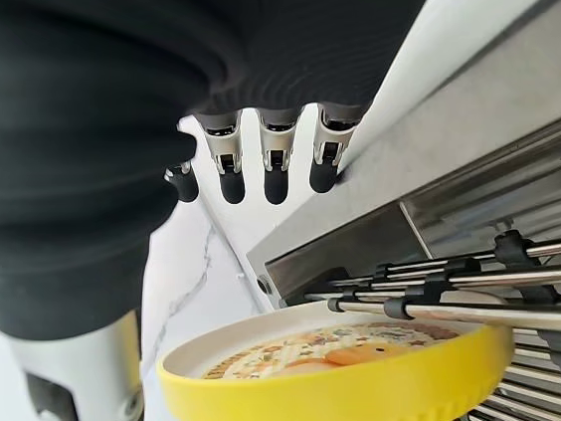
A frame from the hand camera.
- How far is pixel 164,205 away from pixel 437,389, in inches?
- around 4.9 in
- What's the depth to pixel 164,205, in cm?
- around 6.1 cm
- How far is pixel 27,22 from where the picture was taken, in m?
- around 0.037 m
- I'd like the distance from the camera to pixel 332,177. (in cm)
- around 16.8 cm
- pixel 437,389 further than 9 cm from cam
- yes
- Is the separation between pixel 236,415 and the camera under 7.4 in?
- yes
